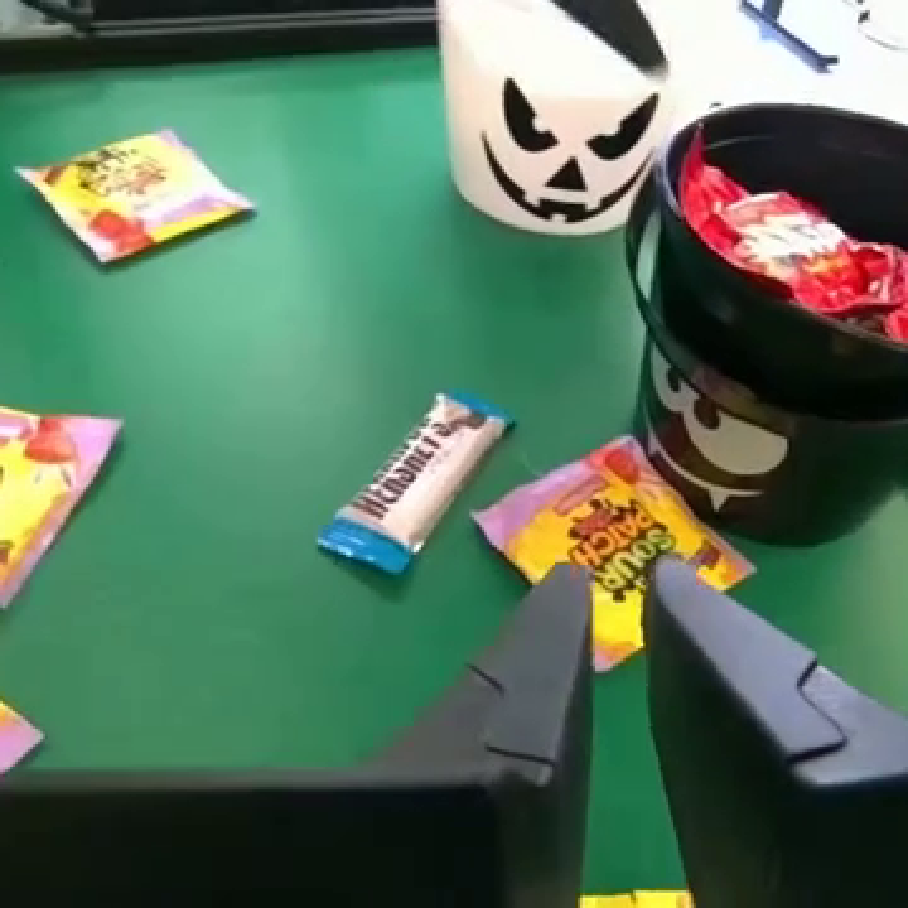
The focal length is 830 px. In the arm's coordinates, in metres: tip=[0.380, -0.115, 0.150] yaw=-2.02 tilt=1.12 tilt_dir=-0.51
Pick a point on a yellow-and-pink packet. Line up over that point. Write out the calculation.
Yellow-and-pink packet: at (596, 535)
Where the gripper would land: below the picture
Offset right in the picture ≈ 0.025 m
Offset up in the picture ≈ 0.123 m
Picture right, in the arm's axes = (cos(yaw), sin(yaw)) = (cos(-2.02), sin(-2.02)) = (-0.434, -0.901)
Picture up, in the arm's axes = (-sin(yaw), cos(yaw)) = (0.901, -0.434)
Move = offset right · picture right + offset up · picture up = 0.025 · (-0.434, -0.901) + 0.123 · (0.901, -0.434) = (0.100, -0.076) m
New position = tip + move = (0.380, -0.115) + (0.100, -0.076) = (0.480, -0.191) m
Distance to move = √(0.100² + (-0.076)²) = 0.126 m
Already lined up (within 0.02 m)? 0.126 ≥ 0.02, so no
